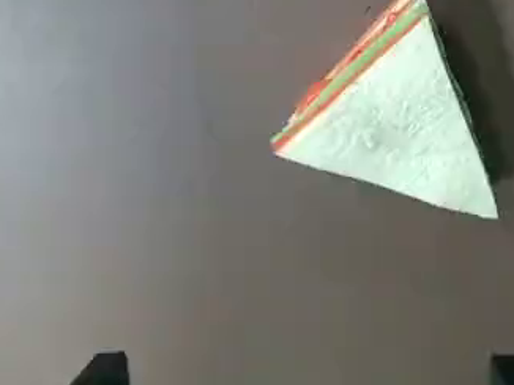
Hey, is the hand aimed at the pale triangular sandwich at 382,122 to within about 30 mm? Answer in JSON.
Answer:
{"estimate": false}
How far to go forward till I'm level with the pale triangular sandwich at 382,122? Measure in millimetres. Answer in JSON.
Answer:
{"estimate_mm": 195}
